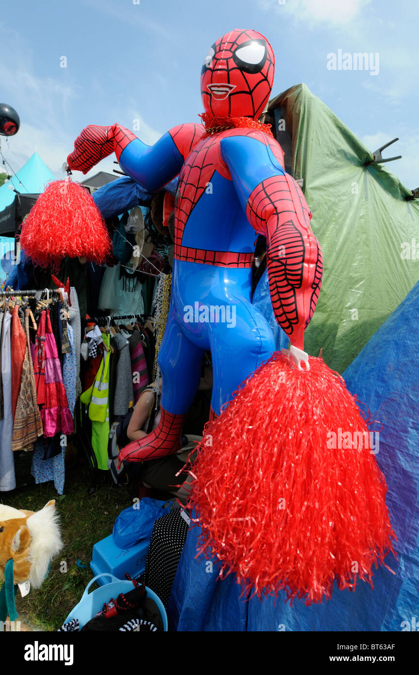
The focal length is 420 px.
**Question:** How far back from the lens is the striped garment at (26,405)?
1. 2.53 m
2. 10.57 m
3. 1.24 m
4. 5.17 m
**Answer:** 1

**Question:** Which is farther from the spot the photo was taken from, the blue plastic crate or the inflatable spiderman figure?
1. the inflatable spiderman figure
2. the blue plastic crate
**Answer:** 2

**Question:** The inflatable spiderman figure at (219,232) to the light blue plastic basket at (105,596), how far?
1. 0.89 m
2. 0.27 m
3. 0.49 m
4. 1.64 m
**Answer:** 4

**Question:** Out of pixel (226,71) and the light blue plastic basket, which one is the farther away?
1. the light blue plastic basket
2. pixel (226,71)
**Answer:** 1

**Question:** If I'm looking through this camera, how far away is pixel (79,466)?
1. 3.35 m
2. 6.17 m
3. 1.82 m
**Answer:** 1

